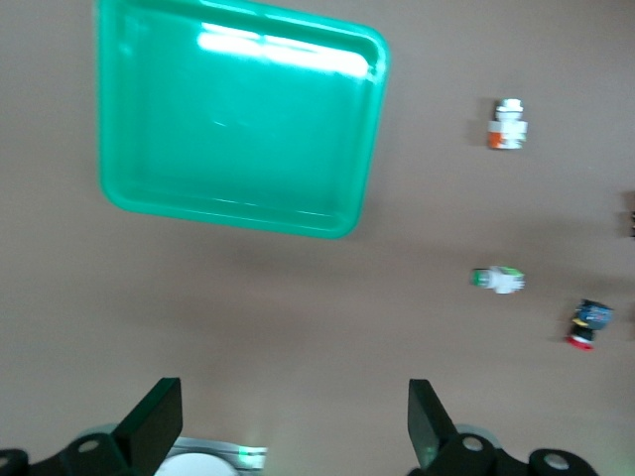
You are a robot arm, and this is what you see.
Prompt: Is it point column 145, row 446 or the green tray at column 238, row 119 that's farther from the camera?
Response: The green tray at column 238, row 119

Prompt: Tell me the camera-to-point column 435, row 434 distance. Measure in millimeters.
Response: 114 mm

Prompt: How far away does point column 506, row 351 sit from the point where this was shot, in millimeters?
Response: 642 mm

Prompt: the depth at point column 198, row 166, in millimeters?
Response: 509 mm

